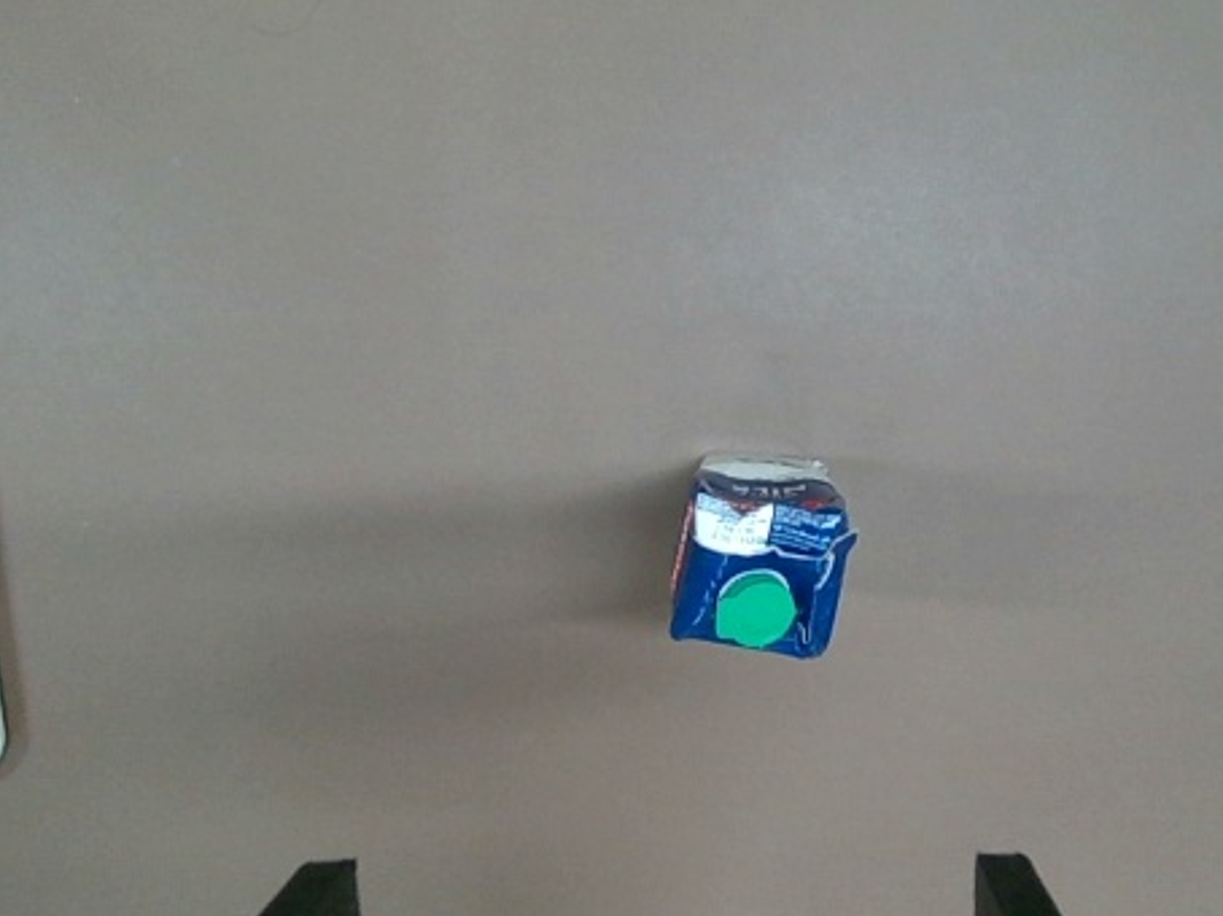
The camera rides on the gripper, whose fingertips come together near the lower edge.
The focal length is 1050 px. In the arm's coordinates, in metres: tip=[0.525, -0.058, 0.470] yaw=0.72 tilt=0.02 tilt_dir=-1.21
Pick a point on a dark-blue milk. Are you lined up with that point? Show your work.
Dark-blue milk: at (761, 559)
Spot straight below the gripper: (707, 553)
Error right in the picture: about 0.022 m
Error up in the picture: about -0.002 m
Picture right, in the arm's axes = (cos(yaw), sin(yaw)) = (cos(0.72), sin(0.72)) = (0.752, 0.659)
Picture up, in the arm's axes = (-sin(yaw), cos(yaw)) = (-0.659, 0.752)
Move = error right * picture right + error up * picture up = 0.022 * (0.752, 0.659) + (-0.002) * (-0.659, 0.752) = (0.018, 0.013) m
Target = tip + move = (0.525, -0.058) + (0.018, 0.013) = (0.543, -0.045) m
Length of the move = sqrt(0.018^2 + 0.013^2) = 0.022 m
Lined up (within 0.02 m)? 0.022 >= 0.02, so no
